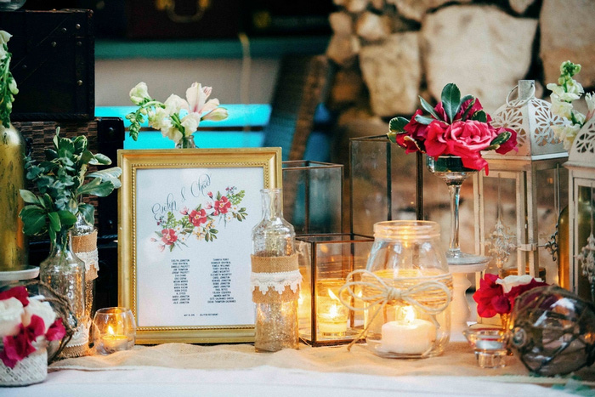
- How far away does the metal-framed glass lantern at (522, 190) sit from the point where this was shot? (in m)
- about 1.669 meters
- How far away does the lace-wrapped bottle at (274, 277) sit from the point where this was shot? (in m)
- about 1.559 meters
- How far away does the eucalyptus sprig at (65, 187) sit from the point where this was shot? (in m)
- about 1.569 meters
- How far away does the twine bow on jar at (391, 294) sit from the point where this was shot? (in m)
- about 1.539 meters
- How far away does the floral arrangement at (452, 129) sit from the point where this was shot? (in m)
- about 1.582 meters
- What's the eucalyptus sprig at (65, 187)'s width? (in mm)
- about 144 millimeters
